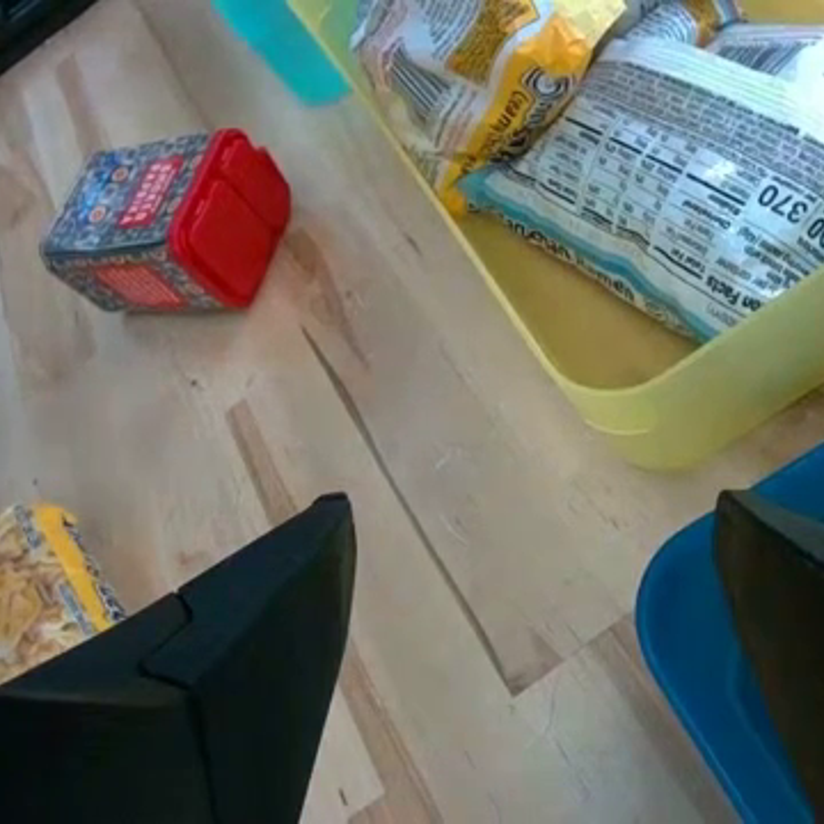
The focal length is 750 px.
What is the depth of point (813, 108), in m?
0.19
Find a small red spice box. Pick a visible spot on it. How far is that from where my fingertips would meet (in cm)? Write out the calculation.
Where the fingertips would meet: at (552, 534), depth: about 10.9 cm
Small red spice box: at (161, 239), depth: about 28.1 cm
Forward = object depth - fingertip depth = 28.1 - 10.9 = 17.2 cm
Right of the fingertips: about -13.1 cm
Down from the fingertips: about -8.2 cm
Distance = sqrt(forward^2 + right^2 + down^2) = sqrt(17.2^2 + (-13.1)^2 + (-8.2)^2) = 23.1 cm
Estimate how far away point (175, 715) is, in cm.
5.5
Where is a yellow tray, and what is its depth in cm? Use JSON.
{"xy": [671, 397], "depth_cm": 16.4}
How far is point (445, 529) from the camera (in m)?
0.23
